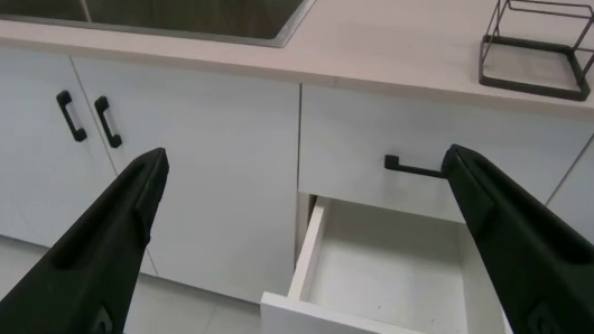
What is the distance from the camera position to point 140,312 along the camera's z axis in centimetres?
96.0

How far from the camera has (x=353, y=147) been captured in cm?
56.3

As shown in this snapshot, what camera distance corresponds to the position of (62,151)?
725 millimetres

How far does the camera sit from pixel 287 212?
2.230 ft

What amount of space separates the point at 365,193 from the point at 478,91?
0.754 ft

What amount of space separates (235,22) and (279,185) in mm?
483

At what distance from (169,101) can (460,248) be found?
636 millimetres

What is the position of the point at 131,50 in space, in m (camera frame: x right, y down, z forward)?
(-0.242, -0.169, 0.533)

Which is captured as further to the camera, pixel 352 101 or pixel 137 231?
pixel 352 101

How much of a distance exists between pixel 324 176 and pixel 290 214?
11.7 cm

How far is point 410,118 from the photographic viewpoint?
1.682 feet

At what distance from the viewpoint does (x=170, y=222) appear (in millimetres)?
778

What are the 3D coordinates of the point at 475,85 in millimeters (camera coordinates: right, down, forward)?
(222, -101, 470)

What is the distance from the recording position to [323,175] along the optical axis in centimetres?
60.8

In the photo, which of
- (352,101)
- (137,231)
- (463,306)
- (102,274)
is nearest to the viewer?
(102,274)

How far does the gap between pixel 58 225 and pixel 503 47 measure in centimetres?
102.6

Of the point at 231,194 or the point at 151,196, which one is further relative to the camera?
the point at 231,194

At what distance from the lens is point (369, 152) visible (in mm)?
562

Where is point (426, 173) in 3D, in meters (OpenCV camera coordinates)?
(0.185, 0.010, 0.535)

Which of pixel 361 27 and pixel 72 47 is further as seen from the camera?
pixel 361 27

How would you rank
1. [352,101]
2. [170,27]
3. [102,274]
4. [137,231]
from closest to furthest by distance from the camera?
[102,274], [137,231], [352,101], [170,27]

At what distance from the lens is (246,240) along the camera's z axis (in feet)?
2.480

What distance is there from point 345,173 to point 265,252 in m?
0.283
